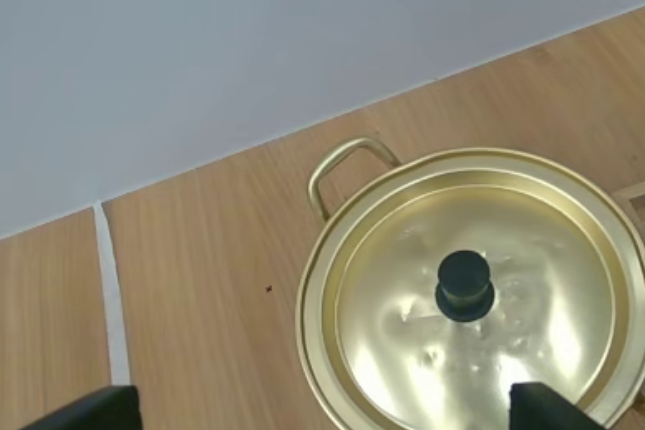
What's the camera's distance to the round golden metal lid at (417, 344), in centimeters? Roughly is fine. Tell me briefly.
The depth of the round golden metal lid at (417, 344) is 30 cm.

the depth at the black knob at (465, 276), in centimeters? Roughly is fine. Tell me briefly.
The range from the camera to the black knob at (465, 276) is 28 cm.

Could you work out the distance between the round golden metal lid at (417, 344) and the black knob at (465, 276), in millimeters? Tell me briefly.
Straight-line distance, the round golden metal lid at (417, 344) to the black knob at (465, 276): 42 mm.

